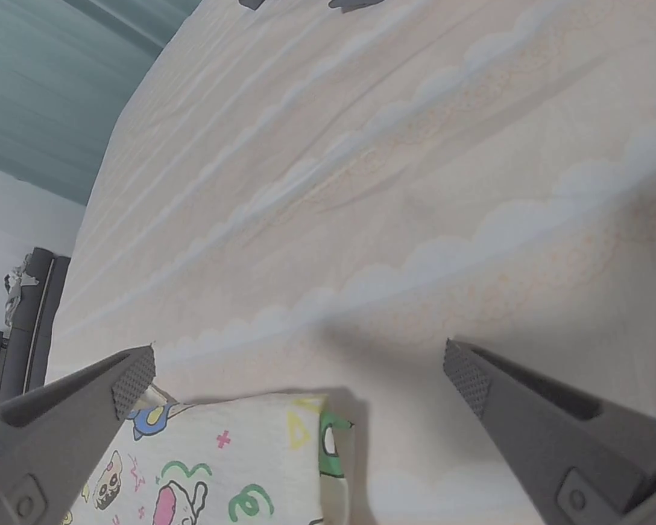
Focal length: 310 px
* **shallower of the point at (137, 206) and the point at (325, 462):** the point at (325, 462)
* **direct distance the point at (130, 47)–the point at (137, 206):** 132.5 cm
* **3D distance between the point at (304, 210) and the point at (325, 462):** 11.6 cm
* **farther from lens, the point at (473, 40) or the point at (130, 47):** the point at (130, 47)
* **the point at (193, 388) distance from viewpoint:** 18.9 cm
